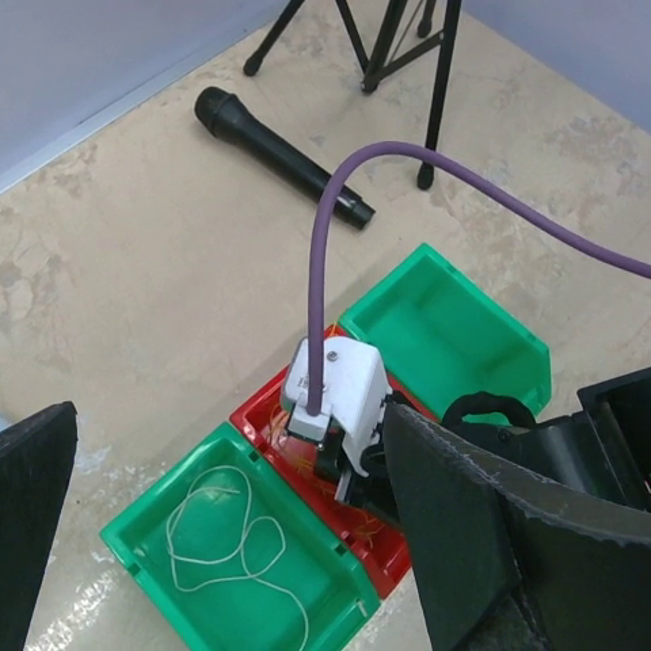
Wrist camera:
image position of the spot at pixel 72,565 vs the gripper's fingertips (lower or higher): Lower
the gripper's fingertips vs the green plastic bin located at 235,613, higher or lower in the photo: Higher
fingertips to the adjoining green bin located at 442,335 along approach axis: 10 inches
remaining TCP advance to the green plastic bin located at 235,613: 1 inch
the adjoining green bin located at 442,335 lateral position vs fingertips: Right 8 inches
